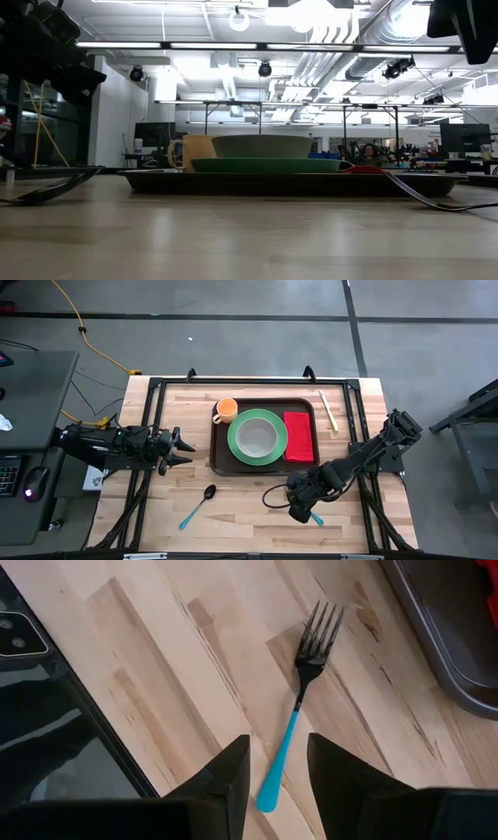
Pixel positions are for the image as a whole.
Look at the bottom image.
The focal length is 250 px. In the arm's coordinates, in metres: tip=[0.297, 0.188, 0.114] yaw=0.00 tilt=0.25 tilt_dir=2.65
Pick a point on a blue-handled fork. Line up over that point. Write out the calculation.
Blue-handled fork: pixel (299, 708)
Spot straight below the gripper: (297, 688)
Offset right in the picture: about 0.004 m
Offset up in the picture: about -0.018 m
Picture right, in the arm's axes = (cos(yaw), sin(yaw)) = (cos(0.00), sin(0.00)) = (1.000, 0.000)
Picture up, in the arm's axes = (-sin(yaw), cos(yaw)) = (0.000, 1.000)
Move = offset right * picture right + offset up * picture up = 0.004 * (1.000, 0.000) + (-0.018) * (0.000, 1.000) = (0.004, -0.018) m
Goal = tip + move = (0.297, 0.188) + (0.004, -0.018) = (0.301, 0.170) m
Distance to move = sqrt(0.004^2 + (-0.018)^2) = 0.018 m
Lined up before the move (within 0.02 m)? 0.018 < 0.02, so yes
